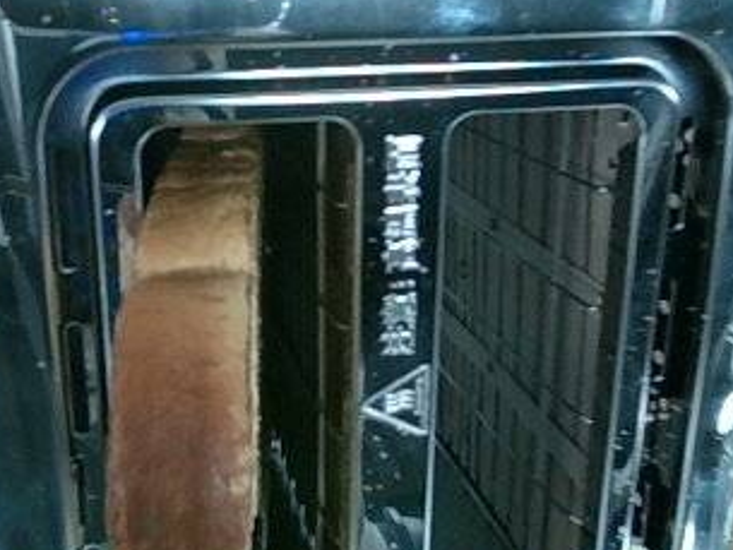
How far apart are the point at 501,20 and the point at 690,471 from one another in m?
0.101

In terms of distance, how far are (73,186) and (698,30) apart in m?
0.108

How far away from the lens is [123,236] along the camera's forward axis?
0.148m

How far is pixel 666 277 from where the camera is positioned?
181 mm

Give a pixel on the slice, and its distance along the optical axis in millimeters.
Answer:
[188,395], 119 millimeters

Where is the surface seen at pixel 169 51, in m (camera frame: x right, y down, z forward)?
(-0.030, -0.034, 0.139)

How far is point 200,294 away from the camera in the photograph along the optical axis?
13.0 centimetres

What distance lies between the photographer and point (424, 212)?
161 millimetres

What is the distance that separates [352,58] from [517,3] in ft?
0.093

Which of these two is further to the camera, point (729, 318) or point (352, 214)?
point (729, 318)

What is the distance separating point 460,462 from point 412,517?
0.067 metres

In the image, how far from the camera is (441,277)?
167 mm

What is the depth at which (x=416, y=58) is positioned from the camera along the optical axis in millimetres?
150

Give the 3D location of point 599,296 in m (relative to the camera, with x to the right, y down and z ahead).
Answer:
(0.044, 0.004, 0.187)

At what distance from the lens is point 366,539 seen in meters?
0.183

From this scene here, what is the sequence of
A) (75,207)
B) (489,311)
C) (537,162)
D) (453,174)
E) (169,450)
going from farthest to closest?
1. (489,311)
2. (537,162)
3. (453,174)
4. (75,207)
5. (169,450)

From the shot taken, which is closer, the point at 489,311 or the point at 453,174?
the point at 453,174

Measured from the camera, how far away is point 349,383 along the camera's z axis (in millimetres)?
171
